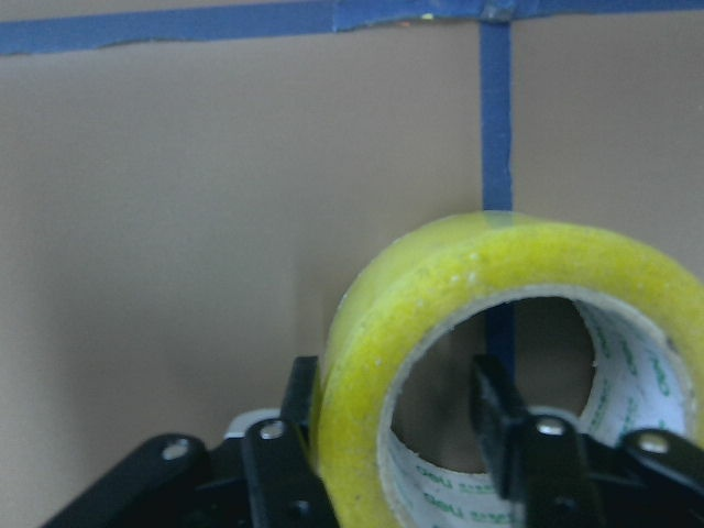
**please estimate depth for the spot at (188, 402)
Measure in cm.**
Maybe 17.5 cm.

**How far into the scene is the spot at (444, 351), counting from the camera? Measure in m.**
Around 0.175 m.

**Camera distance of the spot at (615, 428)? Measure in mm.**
About 161 mm from the camera.

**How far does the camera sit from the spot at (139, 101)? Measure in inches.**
Approximately 6.2 in.

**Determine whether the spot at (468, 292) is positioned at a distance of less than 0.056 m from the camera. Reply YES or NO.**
NO

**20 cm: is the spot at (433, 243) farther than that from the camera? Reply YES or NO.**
NO

